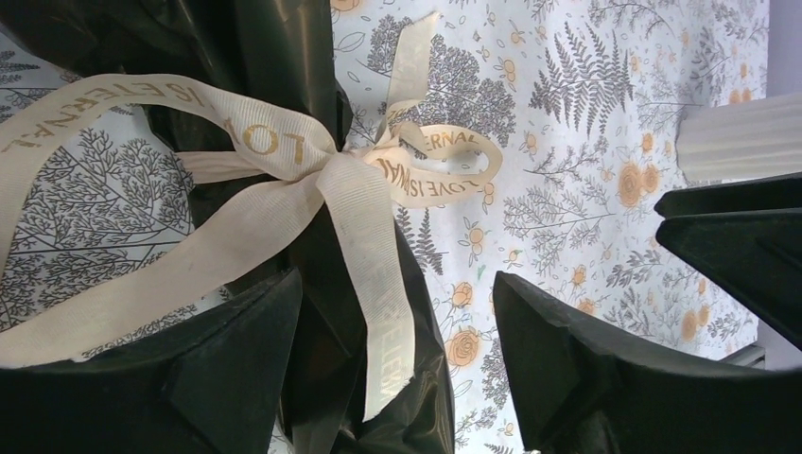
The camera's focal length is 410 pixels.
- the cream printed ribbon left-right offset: Left 1.2 centimeters.
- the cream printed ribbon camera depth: 14.1 centimeters.
